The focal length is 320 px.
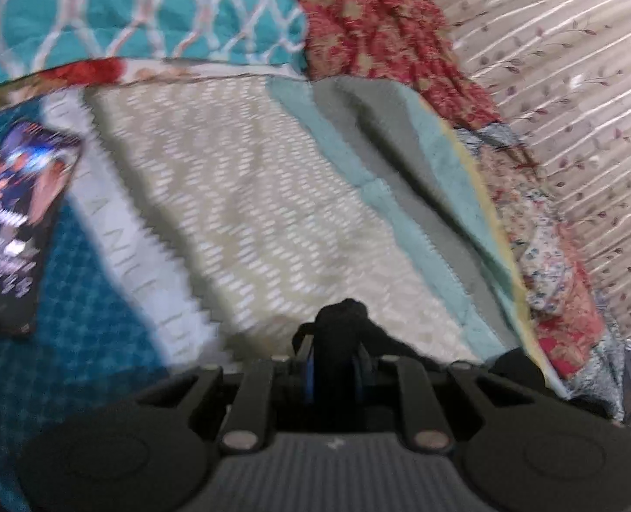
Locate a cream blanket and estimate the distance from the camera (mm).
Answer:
(240, 196), 278 mm

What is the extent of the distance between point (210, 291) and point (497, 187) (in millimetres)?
636

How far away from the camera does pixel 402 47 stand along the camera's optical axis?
65.8cm

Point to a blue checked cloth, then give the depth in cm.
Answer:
[80, 317], 14.1 cm

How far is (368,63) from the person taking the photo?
0.593 meters

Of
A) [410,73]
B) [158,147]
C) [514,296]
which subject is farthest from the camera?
[410,73]

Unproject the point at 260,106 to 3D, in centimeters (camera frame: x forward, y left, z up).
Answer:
(38.7, 7.3, 19.5)

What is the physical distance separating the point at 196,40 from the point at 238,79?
86mm

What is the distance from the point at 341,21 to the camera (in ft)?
1.787

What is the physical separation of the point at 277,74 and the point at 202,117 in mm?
231

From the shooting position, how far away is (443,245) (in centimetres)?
51.8

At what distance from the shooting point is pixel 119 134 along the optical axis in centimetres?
22.2

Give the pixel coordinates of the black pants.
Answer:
(339,321)

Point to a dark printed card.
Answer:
(18, 226)

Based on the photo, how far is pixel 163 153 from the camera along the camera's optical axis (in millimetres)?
244

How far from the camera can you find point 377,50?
0.604 metres

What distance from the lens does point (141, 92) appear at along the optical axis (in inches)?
10.29

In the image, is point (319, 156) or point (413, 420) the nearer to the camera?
point (413, 420)

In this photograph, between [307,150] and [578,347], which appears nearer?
[307,150]

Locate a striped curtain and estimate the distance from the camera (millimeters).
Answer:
[588, 99], 786 millimeters

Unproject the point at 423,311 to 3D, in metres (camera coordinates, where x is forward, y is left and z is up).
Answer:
(0.368, -0.129, -0.066)

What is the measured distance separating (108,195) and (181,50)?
24.9cm
